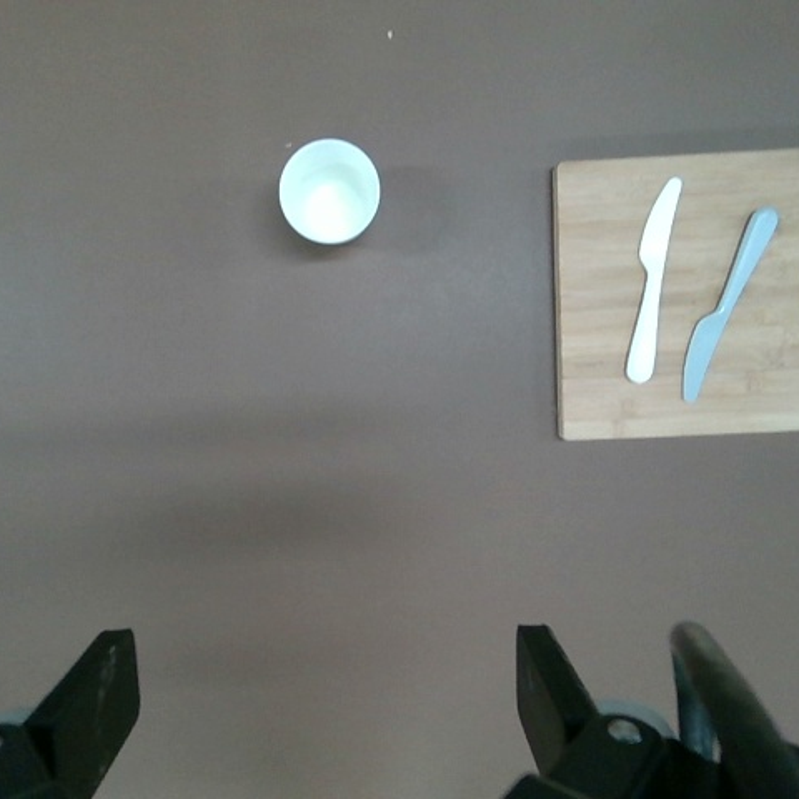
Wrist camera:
the cup located at (x=328, y=182) - width (centimeters) = 7.6
the wooden cutting board located at (x=784, y=373) depth value (centimeters) = 55.4
distance the cup located at (x=328, y=182) to the wooden cutting board located at (x=784, y=373) (centimeters) = 42.4
